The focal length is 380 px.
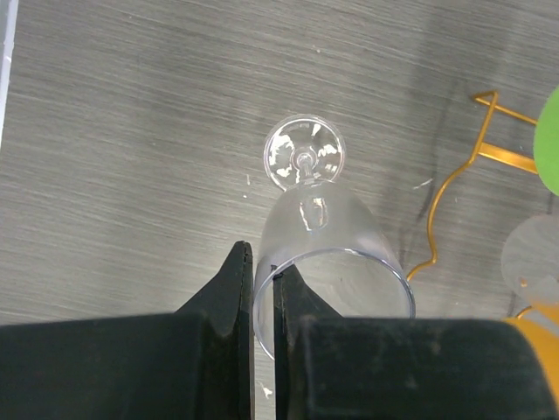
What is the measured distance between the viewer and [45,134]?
1.206 ft

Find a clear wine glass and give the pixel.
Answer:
(326, 237)

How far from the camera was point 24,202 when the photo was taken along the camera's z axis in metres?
0.378

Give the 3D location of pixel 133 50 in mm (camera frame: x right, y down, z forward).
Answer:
(-141, -154, 361)

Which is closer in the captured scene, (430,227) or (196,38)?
(196,38)

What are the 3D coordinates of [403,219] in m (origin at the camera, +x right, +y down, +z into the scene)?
(0.135, 0.010, 0.413)

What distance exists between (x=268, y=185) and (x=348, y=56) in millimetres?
152

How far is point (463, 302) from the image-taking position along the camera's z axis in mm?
437

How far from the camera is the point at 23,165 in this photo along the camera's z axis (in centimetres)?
37.1

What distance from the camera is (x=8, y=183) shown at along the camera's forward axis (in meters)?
0.373

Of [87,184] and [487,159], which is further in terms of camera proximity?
[487,159]

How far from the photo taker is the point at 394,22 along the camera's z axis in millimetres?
375

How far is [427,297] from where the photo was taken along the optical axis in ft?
1.418

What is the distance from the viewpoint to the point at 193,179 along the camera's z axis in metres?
0.387

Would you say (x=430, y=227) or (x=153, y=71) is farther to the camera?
(x=430, y=227)

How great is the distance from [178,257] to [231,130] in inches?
5.68

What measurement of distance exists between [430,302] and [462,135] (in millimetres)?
189

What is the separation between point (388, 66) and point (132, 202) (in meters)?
0.295
